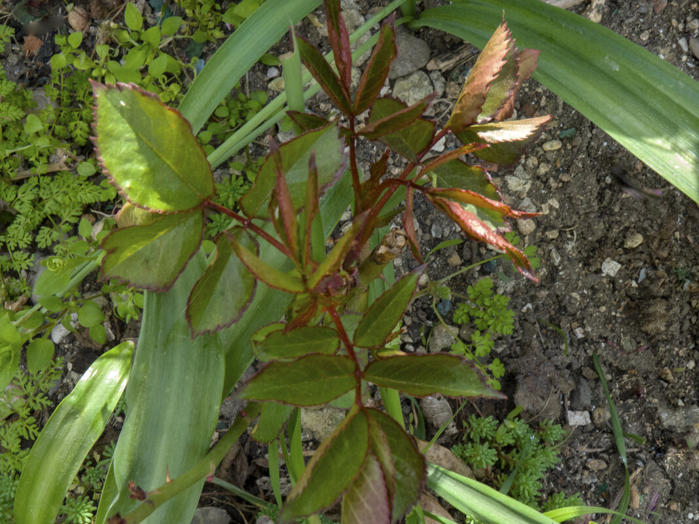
Quick one: depth of the small green weed seen at 514,456? [mm]
Looks like 358 millimetres.

Determine whether the red stem seen at 349,350 or the spot at 576,203 is closer to the camera.
It's the red stem seen at 349,350.

What's the distance from my viewpoint to the green leaflet seen at 150,150? [mm]
It's roughly 182 millimetres from the lens.

Less than 900 millimetres between the lens and the spot at 169,92? True or false?
True

Tell me how far it is between the green leaflet seen at 150,150 and the red stem seen at 349,350. [mm]
Close to 79 millimetres.

Give me the depth of the spot at 694,315. [mm]
That's 369 millimetres.

What's the depth to the spot at 667,337? [mm]
Approximately 370 millimetres.

Judging from the image, how far is the spot at 576,203 from the spot at 694,315? [mm]
Estimated: 90 millimetres.

